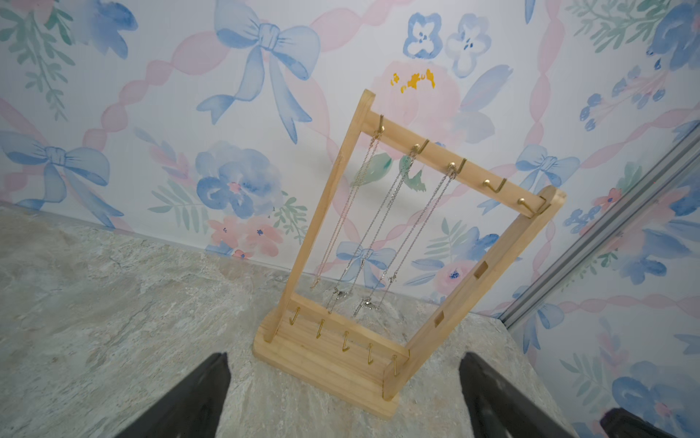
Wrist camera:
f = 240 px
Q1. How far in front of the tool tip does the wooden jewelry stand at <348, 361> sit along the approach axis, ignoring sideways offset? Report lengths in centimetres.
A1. 20.9

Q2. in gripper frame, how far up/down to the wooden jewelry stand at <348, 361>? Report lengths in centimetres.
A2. down: 29.5

